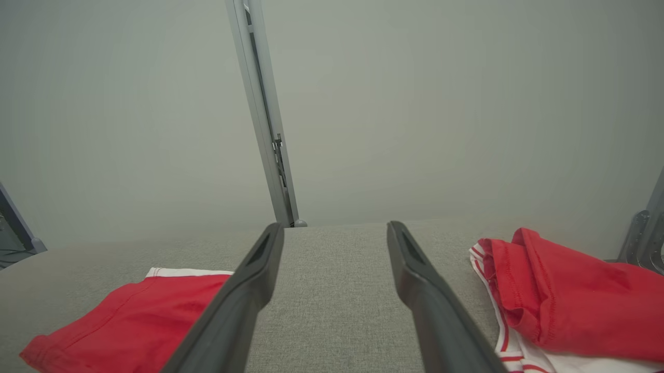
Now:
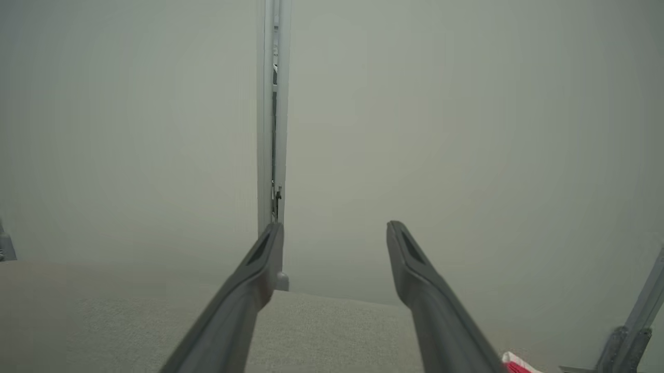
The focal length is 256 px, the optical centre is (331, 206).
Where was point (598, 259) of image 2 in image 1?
[610, 143]
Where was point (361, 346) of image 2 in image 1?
[385, 249]
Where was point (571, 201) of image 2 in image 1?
[576, 87]
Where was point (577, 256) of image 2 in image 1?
[587, 144]
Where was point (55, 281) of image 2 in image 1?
[93, 256]
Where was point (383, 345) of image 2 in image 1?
hidden
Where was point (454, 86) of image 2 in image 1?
out of view
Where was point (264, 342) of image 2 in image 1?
[295, 260]
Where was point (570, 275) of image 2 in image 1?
[583, 165]
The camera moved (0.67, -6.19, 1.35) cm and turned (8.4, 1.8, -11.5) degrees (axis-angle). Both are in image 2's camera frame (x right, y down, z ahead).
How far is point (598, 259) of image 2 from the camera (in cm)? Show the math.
Same point in image 1: (610, 143)
Lens distortion: too large to triangulate
Depth by eye ≈ 61.4 cm
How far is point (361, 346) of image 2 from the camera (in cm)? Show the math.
Same point in image 1: (385, 249)
Lens distortion: small
Without the rotation = (385, 249) rotated by (-8.4, -1.8, 11.5) degrees = (365, 298)
Disparity in y = 298 − 346 = -48 px
Pixels from centre = 298 − 206 = 92 px
Depth = (focal length × move down − pixels from centre × move ahead) / disparity = (256 × (-6.19) − 92 × 1.35) / (-48) = (-1584.64 − 124.2) / (-48) = -1708.84 / (-48) = 35.6 cm
